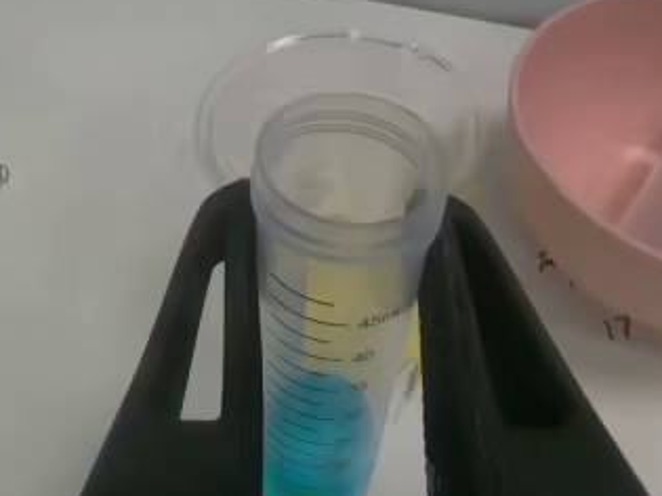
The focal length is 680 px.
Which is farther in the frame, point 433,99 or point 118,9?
point 118,9

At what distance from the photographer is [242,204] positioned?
117 millimetres

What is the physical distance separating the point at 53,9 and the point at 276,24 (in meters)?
0.138

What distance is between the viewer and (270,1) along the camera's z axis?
0.402 meters

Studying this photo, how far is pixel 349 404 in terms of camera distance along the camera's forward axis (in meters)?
0.132

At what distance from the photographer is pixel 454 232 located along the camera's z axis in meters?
0.111

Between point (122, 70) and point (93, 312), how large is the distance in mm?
155

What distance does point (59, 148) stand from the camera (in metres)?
0.329

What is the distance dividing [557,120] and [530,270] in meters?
0.064

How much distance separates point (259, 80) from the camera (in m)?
0.358

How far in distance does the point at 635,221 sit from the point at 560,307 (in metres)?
0.052

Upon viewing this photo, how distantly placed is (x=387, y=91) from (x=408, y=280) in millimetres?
255

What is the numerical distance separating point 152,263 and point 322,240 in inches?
7.79

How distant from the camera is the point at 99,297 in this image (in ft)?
0.910

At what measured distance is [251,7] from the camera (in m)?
0.398

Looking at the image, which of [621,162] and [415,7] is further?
[415,7]

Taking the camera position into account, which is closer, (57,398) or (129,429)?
(129,429)

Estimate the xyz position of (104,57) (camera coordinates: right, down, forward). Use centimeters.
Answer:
(-12.7, -10.6, 37.1)

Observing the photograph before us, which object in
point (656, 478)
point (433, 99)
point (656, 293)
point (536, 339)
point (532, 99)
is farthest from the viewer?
point (433, 99)

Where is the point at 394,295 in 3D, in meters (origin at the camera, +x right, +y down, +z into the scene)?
(0.010, 0.008, 0.114)

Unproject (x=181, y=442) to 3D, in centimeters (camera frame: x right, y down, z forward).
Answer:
(-1.7, 2.2, 7.6)

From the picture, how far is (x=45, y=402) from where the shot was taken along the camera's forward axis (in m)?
0.248

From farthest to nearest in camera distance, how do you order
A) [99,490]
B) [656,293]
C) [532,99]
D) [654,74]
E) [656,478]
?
[654,74], [532,99], [656,478], [656,293], [99,490]
